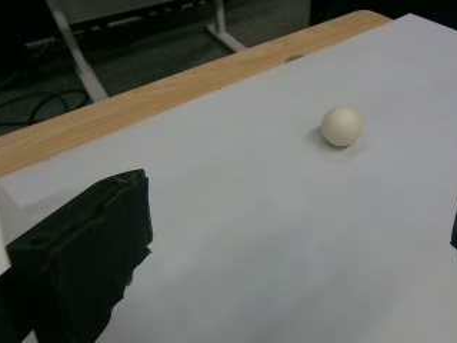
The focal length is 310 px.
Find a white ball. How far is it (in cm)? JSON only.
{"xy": [343, 122], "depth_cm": 29.8}
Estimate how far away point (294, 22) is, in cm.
200.5
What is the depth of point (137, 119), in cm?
37.9
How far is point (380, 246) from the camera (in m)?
0.247
